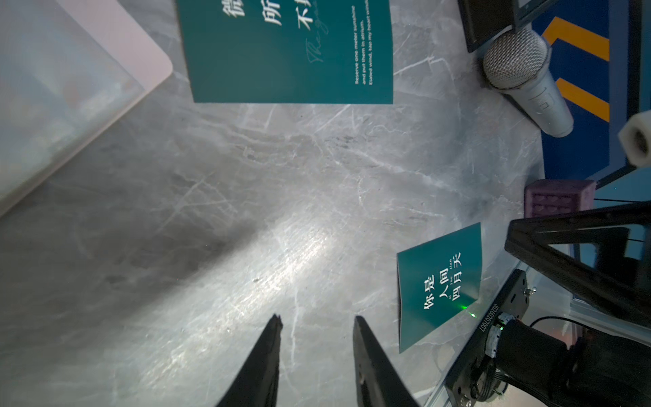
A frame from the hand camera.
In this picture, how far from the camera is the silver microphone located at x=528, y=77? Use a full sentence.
From the lens, the silver microphone located at x=528, y=77 is about 8.4 inches away.
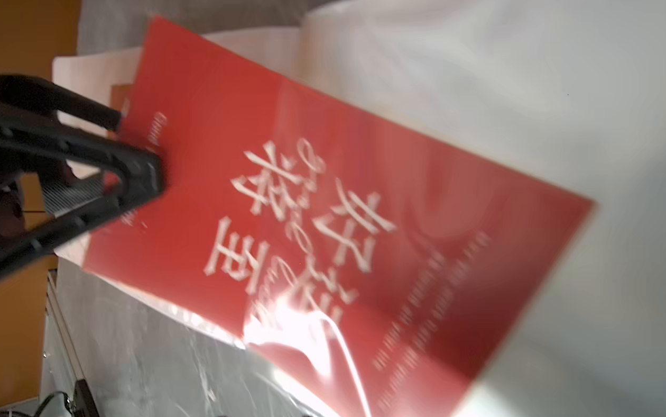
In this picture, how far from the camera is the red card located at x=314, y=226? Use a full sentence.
From the lens, the red card located at x=314, y=226 is about 5.1 inches away.
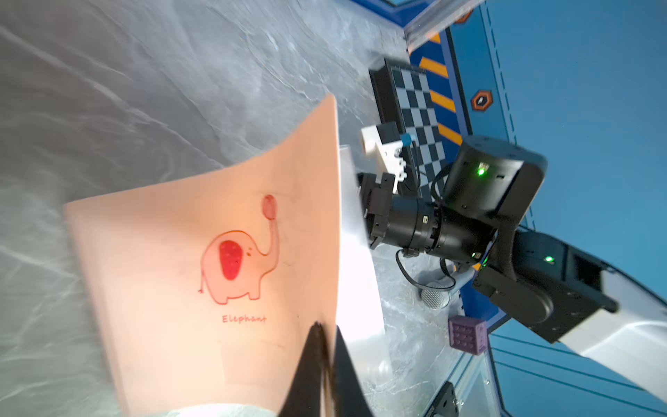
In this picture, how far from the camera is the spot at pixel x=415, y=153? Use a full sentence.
From the lens, the spot at pixel x=415, y=153 is about 17.2 inches away.
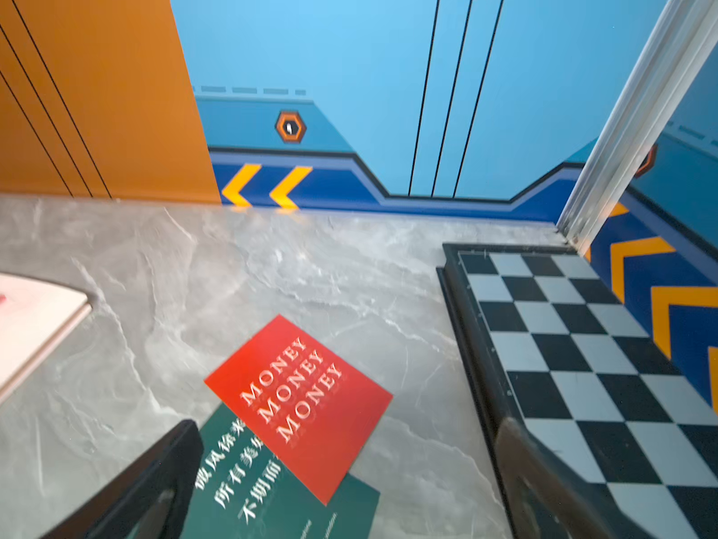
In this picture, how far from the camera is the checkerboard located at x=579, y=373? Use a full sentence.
From the lens, the checkerboard located at x=579, y=373 is about 9.8 inches away.
